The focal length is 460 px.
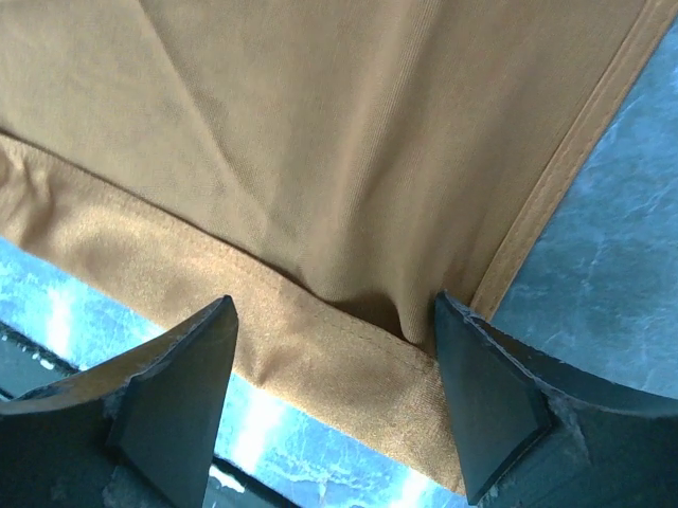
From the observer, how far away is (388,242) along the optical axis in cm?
15.4

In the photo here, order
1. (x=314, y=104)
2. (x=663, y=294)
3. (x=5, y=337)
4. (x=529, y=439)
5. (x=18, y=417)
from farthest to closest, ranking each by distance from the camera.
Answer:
(x=5, y=337) > (x=314, y=104) > (x=663, y=294) > (x=529, y=439) > (x=18, y=417)

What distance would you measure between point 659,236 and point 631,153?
24 mm

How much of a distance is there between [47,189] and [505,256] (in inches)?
7.91

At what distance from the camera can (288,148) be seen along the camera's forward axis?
0.159 meters

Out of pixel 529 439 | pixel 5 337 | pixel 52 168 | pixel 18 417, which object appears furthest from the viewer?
pixel 5 337

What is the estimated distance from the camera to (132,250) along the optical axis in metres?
0.200

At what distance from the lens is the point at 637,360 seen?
0.135 metres

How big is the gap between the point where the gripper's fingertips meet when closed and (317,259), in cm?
2.3

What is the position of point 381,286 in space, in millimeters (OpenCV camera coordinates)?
(15, 11, 159)

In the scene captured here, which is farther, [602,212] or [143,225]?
[143,225]

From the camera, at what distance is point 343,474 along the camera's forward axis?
18.9cm

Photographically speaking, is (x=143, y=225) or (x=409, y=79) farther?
(x=143, y=225)

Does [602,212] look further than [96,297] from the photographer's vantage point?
No

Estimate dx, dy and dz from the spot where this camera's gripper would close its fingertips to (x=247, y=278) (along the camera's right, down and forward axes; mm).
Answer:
(-34, -8, 31)

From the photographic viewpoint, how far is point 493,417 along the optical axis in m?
0.093

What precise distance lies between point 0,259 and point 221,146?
0.156 meters

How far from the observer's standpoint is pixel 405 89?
13.9cm

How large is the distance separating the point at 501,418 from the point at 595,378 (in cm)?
1.9

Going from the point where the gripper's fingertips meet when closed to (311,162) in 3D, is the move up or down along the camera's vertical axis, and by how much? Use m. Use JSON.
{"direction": "up", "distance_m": 0.049}

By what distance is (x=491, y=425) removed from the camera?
0.094 m

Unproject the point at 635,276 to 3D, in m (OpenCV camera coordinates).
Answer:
(0.084, 0.006, 0.129)

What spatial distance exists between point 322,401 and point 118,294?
0.108m

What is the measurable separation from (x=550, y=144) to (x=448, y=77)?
0.035m

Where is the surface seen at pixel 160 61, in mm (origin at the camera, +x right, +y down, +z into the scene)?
(-66, -71, 169)

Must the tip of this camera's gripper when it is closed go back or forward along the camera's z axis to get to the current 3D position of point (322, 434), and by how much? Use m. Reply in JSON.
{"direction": "forward", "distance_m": 0.038}

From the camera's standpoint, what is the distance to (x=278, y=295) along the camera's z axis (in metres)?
0.177
